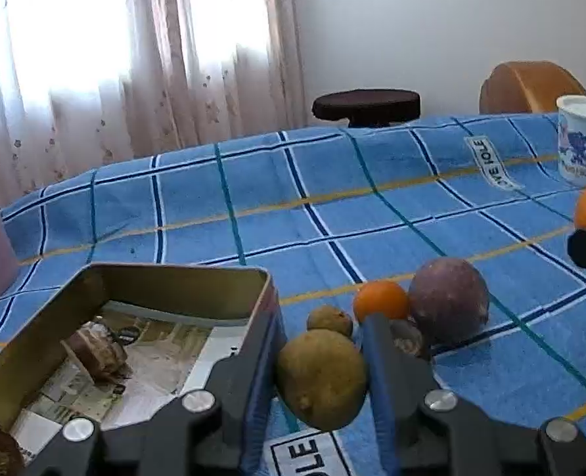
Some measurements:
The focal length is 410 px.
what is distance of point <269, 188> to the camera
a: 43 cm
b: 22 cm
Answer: a
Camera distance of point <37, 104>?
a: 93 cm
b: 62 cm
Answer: a
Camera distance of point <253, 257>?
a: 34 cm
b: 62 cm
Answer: a
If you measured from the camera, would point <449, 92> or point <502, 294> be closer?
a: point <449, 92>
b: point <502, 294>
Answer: b
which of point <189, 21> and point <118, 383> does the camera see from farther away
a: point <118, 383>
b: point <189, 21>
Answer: b
